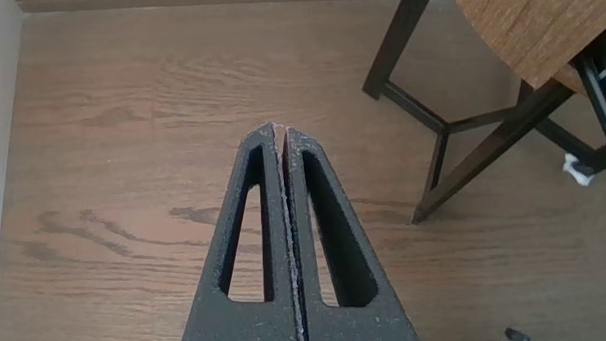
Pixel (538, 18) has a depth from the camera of 365 mm.
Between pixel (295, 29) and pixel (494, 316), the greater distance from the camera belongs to pixel (295, 29).
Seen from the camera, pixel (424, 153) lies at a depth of 860 mm.
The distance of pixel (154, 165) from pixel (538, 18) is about 599 mm.
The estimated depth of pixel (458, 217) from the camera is 832 mm.
